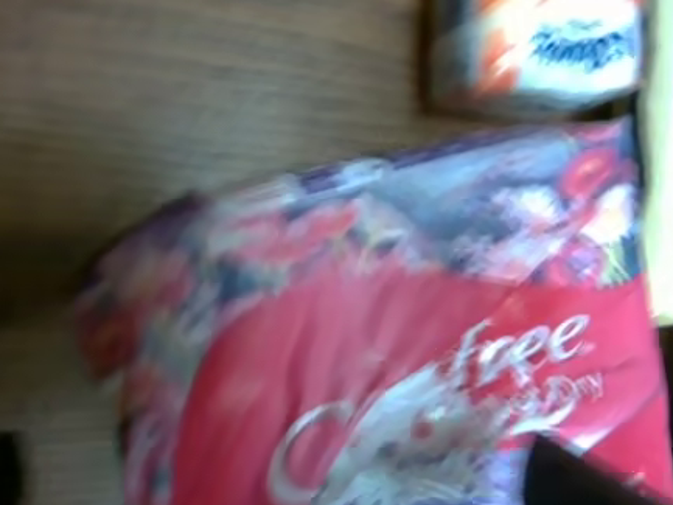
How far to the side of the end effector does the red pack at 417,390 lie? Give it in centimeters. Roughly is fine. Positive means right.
3
